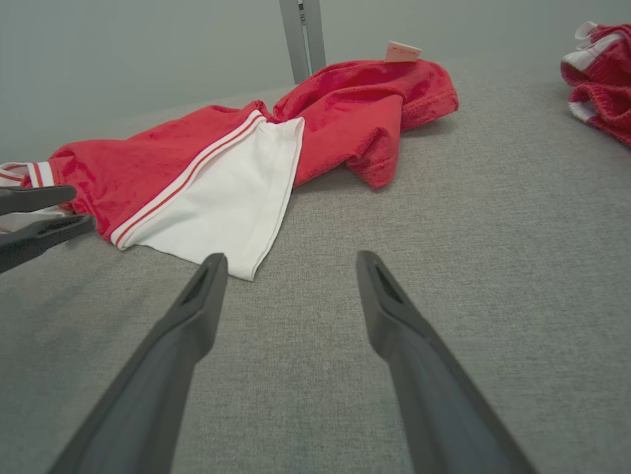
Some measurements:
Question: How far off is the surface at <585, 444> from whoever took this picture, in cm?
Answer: roughly 14.7 centimeters

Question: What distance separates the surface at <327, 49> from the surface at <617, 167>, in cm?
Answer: roughly 59.7 centimeters

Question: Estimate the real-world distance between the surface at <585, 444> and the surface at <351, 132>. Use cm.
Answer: roughly 20.7 centimeters

